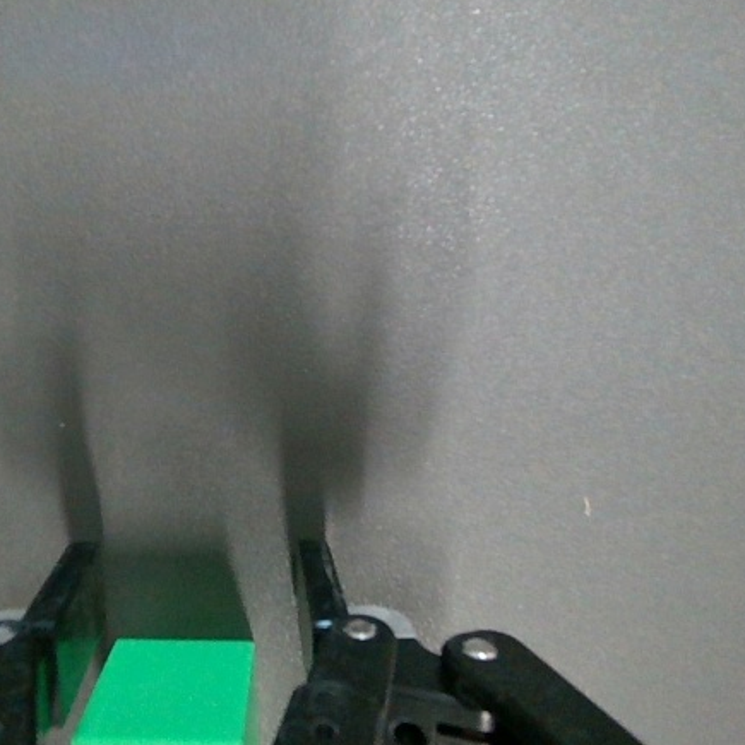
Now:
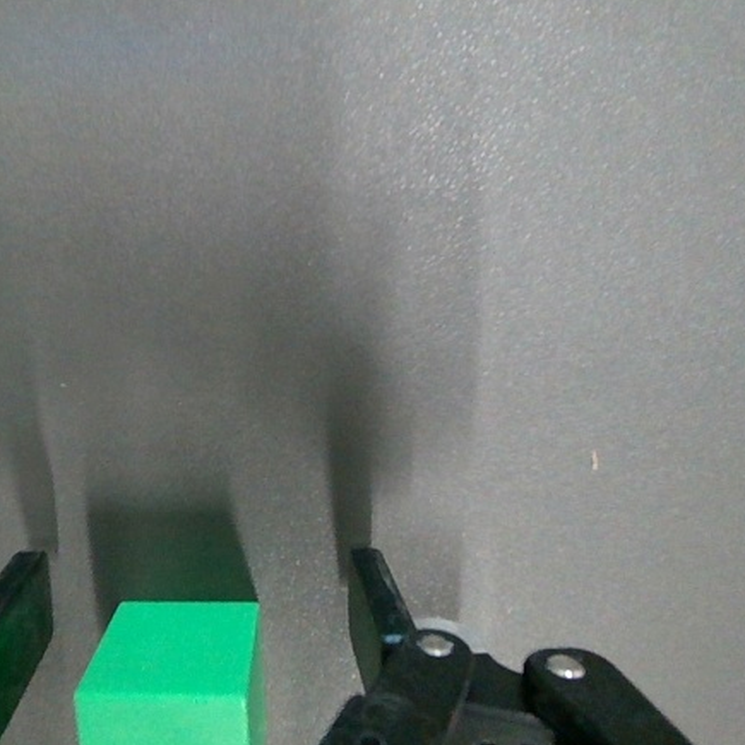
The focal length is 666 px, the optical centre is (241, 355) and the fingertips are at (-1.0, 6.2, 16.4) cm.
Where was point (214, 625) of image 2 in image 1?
[211, 665]
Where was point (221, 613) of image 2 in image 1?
[217, 653]
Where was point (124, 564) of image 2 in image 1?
[120, 606]
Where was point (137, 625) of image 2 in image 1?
[134, 664]
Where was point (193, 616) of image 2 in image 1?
[189, 655]
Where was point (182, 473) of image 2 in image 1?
[179, 513]
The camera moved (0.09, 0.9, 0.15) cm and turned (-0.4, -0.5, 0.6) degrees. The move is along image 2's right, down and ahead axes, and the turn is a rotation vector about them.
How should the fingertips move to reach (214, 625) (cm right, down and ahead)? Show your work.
In image 1: (211, 665)
Lens distortion: small
With the camera's turn undone = (211, 665) rotated by (0.4, 0.5, -0.6) degrees = (220, 660)
Parallax in y = 660 - 625 = 35 px
Pixels from centre = 660 - 355 = 305 px
Depth = (focal length * move down - pixels from centre * move ahead) / parallax = (666 * 0.9 - 305 * 0.15) / 35 = (599.4 - 45.75) / 35 = 553.65 / 35 = 15.8 cm
Right of the camera = (x - centre x) * depth / focal length = (214 - 241) * 15.8 / 666 = -0.6 cm
Down from the camera = (y - centre y) * depth / focal length = (625 - 355) * 15.8 / 666 = 6.4 cm
From the fingertips = (right, down, depth) - fingertips = (-0.6, 6.4, 15.8) - (-1.0, 6.2, 16.4) = (0.4, 0.2, -0.6) cm
Between the fingers? yes
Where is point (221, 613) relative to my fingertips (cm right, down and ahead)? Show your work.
In image 1: (217, 653)
Lens distortion: small
With the camera's turn undone = (217, 653) rotated by (0.4, 0.5, -0.6) degrees = (226, 648)
Parallax in y = 648 - 613 = 35 px
Pixels from centre = 648 - 355 = 293 px
Depth = (focal length * move down - pixels from centre * move ahead) / parallax = (666 * 0.9 - 293 * 0.15) / 35 = (599.4 - 43.95) / 35 = 555.45 / 35 = 15.9 cm
Right of the camera = (x - centre x) * depth / focal length = (221 - 241) * 15.9 / 666 = -0.5 cm
Down from the camera = (y - centre y) * depth / focal length = (613 - 355) * 15.9 / 666 = 6.2 cm
From the fingertips = (right, down, depth) - fingertips = (-0.5, 6.2, 15.9) - (-1.0, 6.2, 16.4) = (0.5, 0.0, -0.5) cm
Between the fingers? yes
